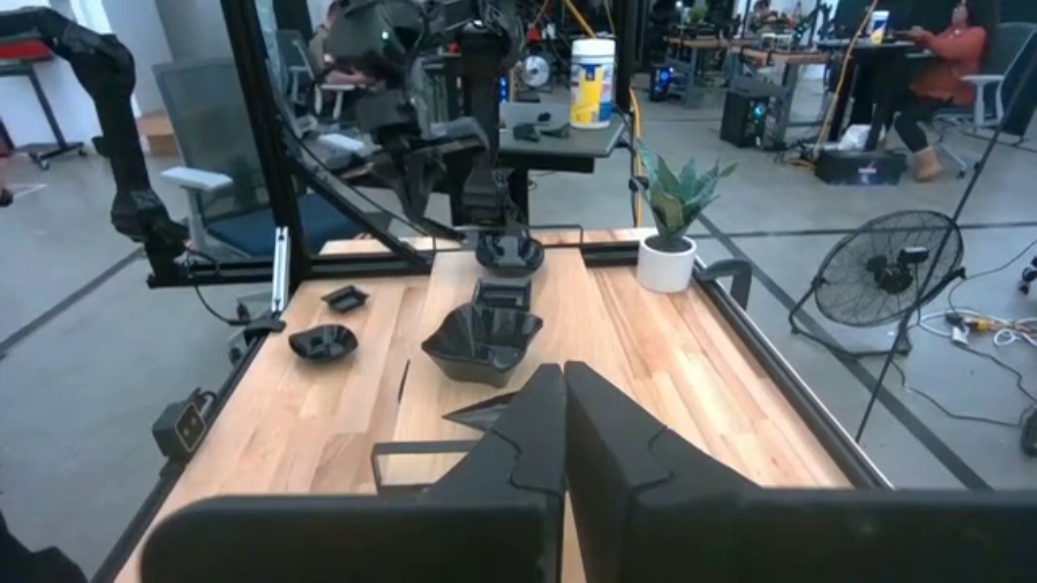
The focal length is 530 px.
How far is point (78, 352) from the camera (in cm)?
221.1
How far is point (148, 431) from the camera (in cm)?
178.6
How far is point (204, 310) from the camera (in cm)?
248.1
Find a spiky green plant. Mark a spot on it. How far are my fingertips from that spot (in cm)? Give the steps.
Where the fingertips would meet: at (564, 384), depth: about 10.9 cm
Spiky green plant: at (678, 196), depth: about 82.6 cm
Ahead = object depth - fingertip depth = 82.6 - 10.9 = 71.7 cm
Right of the fingertips: about 25.0 cm
Down from the fingertips: about -17.4 cm
Straight-line distance = sqrt(ahead^2 + right^2 + down^2) = sqrt(71.7^2 + 25.0^2 + (-17.4)^2) = 77.9 cm
